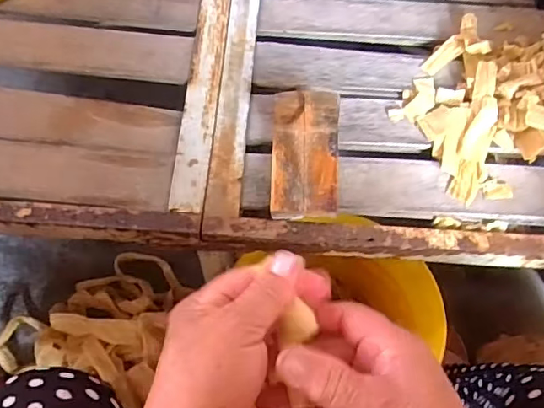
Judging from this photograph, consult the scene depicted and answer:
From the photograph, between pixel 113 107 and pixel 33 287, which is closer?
pixel 113 107

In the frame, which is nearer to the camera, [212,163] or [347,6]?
[212,163]

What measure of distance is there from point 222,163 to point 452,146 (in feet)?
0.75

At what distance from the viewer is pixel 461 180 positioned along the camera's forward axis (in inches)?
20.38

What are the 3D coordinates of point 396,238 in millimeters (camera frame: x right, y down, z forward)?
(117, 33, 498)

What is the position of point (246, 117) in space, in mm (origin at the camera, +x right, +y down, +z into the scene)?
(-26, -89, 556)

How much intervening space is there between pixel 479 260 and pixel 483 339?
42.7cm

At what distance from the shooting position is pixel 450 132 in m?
0.53

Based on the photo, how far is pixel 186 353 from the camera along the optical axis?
25.9cm

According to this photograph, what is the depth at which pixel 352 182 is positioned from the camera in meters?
0.52

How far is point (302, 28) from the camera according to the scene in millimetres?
616

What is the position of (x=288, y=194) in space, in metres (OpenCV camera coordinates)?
(0.016, -0.009, 0.496)

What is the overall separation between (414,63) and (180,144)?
26.6 centimetres

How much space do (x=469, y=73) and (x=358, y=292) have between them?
382 millimetres

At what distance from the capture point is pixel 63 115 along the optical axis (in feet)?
1.84

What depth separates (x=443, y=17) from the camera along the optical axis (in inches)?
24.32

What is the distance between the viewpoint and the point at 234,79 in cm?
57.8

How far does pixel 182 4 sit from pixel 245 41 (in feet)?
0.30

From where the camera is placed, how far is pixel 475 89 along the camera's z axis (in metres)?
0.54

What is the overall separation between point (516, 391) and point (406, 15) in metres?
0.43

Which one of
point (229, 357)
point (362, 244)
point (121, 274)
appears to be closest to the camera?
point (229, 357)

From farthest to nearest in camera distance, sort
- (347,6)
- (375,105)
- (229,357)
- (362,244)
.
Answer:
(347,6)
(375,105)
(362,244)
(229,357)

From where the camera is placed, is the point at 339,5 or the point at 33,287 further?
the point at 33,287
